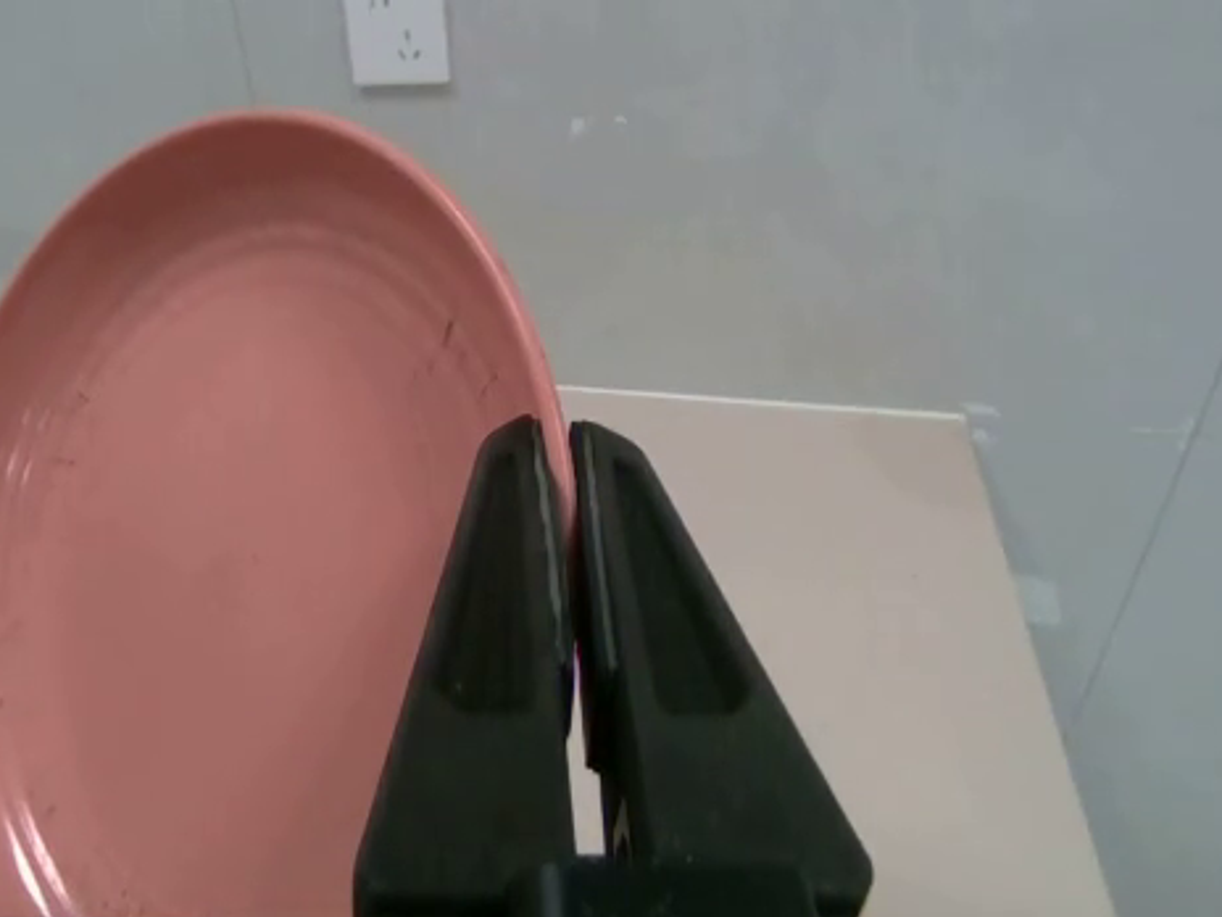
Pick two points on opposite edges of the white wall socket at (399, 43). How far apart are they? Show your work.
True size ≈ 8.3 cm
Opposite edges: (349, 45), (450, 41)
Size in the image = √((450 − 349)² + (45 − 41)²) = 101 px
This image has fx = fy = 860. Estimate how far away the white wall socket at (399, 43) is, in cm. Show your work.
Depth = focal length × true size ÷ size in the image = 860 × 8.3 ÷ 101 = 70.7 cm
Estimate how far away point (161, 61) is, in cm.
74.6
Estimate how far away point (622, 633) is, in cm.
9.0
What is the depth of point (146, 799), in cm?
17.6
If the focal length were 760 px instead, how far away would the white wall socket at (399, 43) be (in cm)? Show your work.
Depth = focal length × true size ÷ size in the image = 760 × 8.3 ÷ 101 = 62.5 cm
